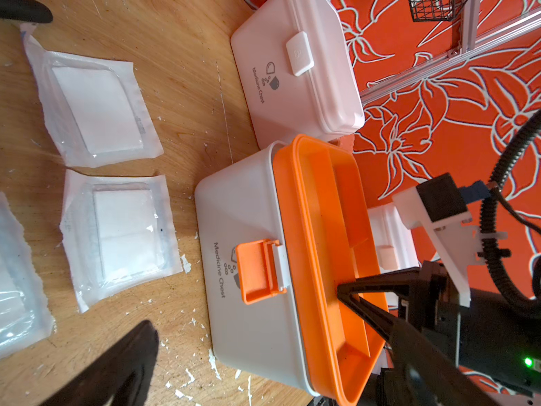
I need to center on the orange latch at (258, 282). Shift left or right? -> Left.
How far forward, along the gripper's axis, is the orange latch at (258, 282) from the tips of the jaws? -> Approximately 7.7 cm.
